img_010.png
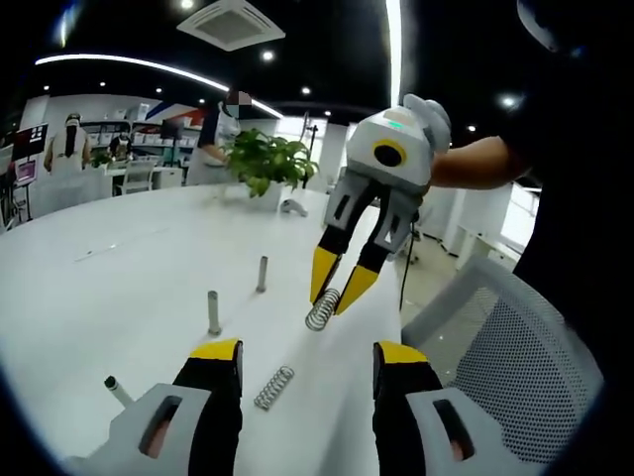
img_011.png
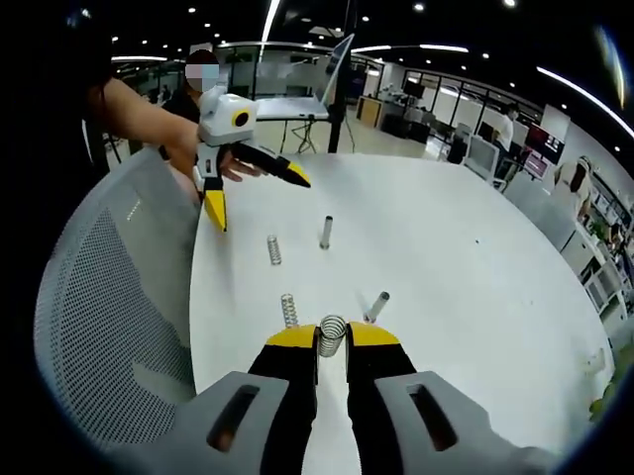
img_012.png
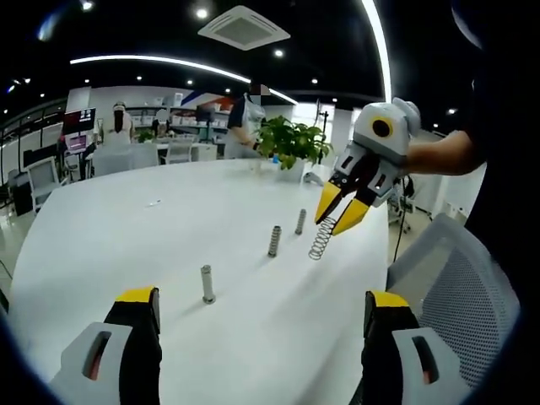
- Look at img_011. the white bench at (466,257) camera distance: 37.2 cm.
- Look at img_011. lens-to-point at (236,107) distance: 21.0 cm.
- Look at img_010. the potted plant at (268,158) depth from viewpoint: 71.8 cm.
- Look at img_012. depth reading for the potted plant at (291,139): 81.5 cm.
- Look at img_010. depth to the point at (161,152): 346.0 cm.
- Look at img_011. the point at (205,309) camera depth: 22.5 cm.
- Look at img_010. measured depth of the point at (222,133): 122.4 cm.
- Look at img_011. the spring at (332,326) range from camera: 12.2 cm.
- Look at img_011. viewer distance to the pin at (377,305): 22.3 cm.
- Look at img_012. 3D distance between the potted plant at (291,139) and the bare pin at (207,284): 78.1 cm.
